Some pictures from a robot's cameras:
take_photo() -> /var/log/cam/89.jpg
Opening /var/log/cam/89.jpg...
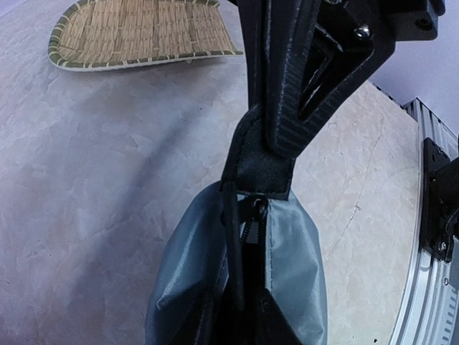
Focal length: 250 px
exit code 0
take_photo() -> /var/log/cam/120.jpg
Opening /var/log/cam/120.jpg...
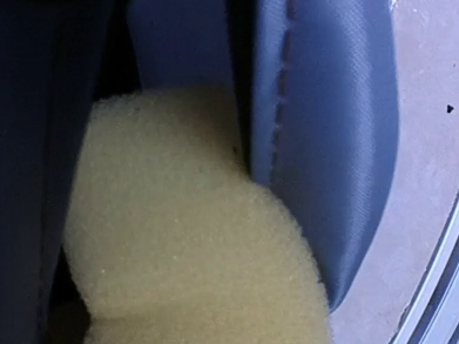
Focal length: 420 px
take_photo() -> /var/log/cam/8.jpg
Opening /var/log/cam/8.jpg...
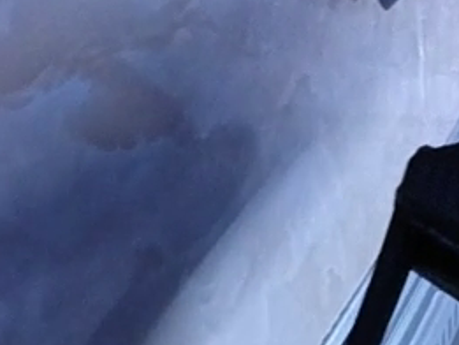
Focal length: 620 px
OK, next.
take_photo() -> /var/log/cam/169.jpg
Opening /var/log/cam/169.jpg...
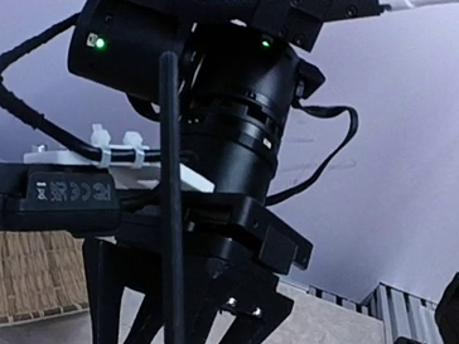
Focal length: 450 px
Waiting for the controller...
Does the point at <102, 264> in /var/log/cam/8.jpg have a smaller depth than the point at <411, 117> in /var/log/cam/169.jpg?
Yep
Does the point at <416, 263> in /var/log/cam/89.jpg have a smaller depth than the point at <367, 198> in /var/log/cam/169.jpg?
Yep
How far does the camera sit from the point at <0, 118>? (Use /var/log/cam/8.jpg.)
91 millimetres
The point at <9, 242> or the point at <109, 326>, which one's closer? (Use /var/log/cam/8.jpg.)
The point at <9, 242>
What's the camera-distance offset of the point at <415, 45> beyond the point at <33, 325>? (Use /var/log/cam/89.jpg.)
204 millimetres
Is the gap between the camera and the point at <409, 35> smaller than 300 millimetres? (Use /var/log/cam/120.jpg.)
Yep
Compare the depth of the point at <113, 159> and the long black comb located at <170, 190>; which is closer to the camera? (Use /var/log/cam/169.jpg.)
The long black comb located at <170, 190>
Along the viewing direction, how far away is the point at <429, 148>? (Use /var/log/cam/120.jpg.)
167 millimetres
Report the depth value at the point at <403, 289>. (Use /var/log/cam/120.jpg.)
176 millimetres
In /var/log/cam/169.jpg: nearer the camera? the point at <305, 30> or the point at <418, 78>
The point at <305, 30>
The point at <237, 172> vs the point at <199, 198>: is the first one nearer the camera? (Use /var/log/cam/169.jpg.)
Nope
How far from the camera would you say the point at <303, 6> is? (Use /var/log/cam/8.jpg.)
160 millimetres
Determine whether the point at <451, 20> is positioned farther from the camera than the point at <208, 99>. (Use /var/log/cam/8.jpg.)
Yep
